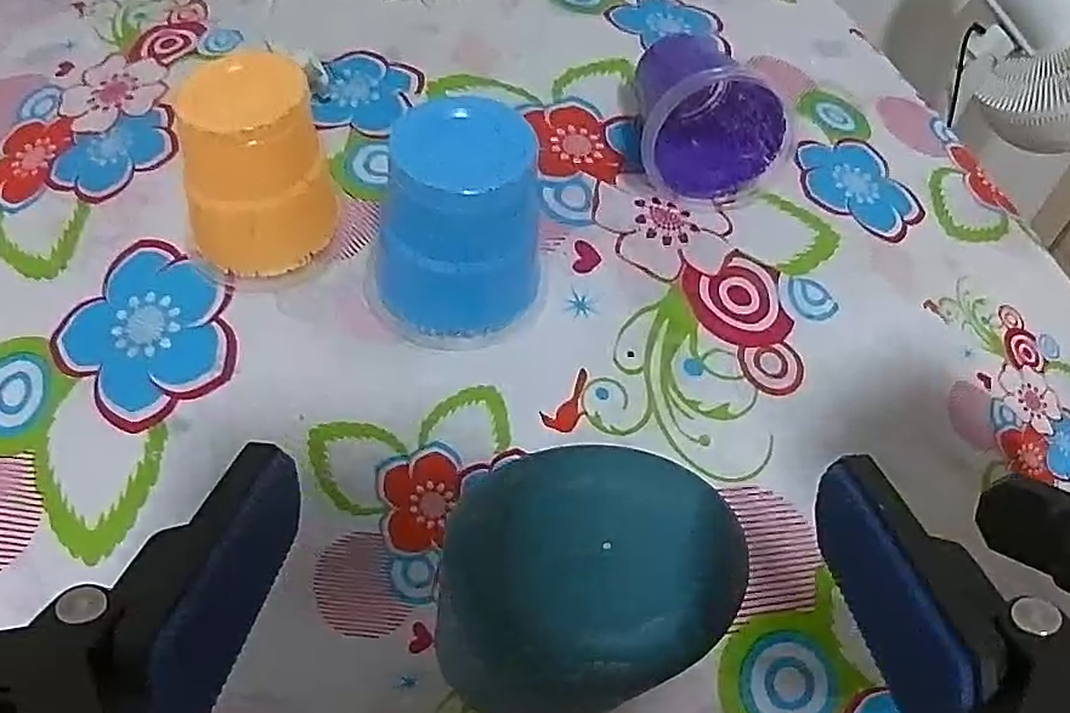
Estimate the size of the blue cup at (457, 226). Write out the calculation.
Actual size ≈ 9.3 cm
Opposite edges: (456, 338), (460, 95)
Apparent size = √((460 - 456)² + (338 - 95)²) = 243 px
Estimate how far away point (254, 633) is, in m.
0.206
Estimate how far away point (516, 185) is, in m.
0.253
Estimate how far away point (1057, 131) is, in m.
0.672
